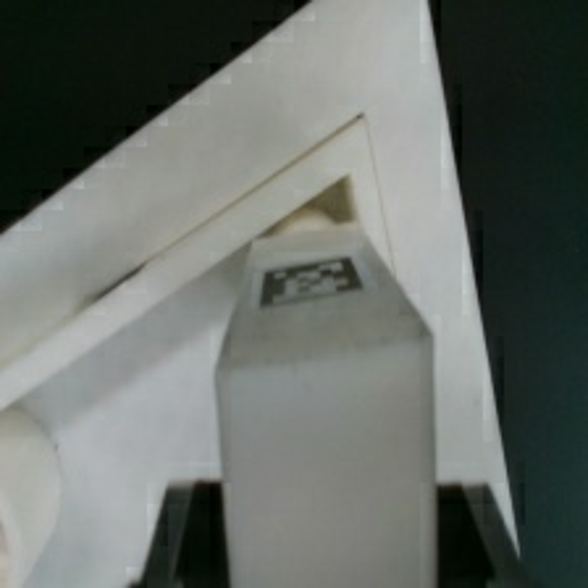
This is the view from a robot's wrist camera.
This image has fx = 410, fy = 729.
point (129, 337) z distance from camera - 15.5 centimeters
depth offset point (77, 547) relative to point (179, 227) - 5.1 centimeters
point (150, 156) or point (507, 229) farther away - point (507, 229)
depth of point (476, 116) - 13.6 centimeters
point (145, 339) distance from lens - 15.4 centimeters
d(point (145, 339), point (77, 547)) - 6.2 centimeters
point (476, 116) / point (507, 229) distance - 2.4 centimeters
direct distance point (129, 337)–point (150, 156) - 5.3 centimeters
